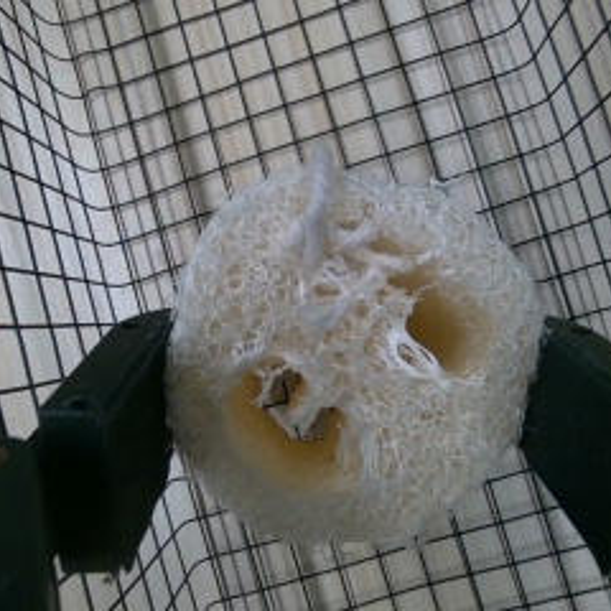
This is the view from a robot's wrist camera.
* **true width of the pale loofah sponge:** 49 mm.
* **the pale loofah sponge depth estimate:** 71 mm.
